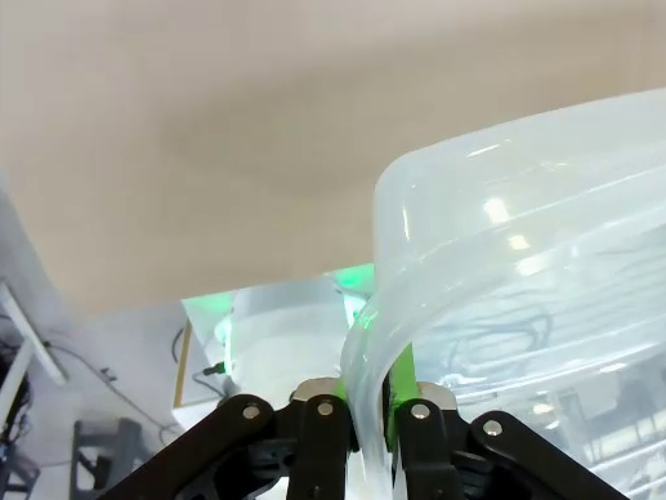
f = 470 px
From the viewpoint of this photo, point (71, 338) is 1312 millimeters away.
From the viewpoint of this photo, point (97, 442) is 1598 millimeters away.
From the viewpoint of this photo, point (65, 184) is 291 millimeters away.
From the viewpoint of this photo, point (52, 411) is 1460 millimeters away.
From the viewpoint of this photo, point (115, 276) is 342 millimeters away.
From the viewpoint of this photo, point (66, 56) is 245 millimeters away.
